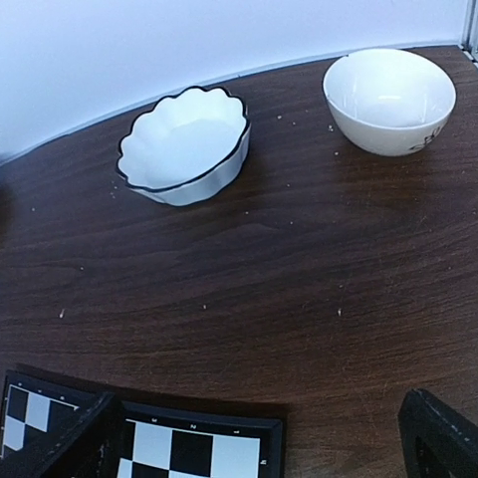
### If the gripper were to line up with the bowl at pixel <389, 97>, would it shift left or right?
right

### How far is the bowl at pixel <389, 97> from the tool's pointing line, up or down, in the wrist camera image?
up by 9.4 cm

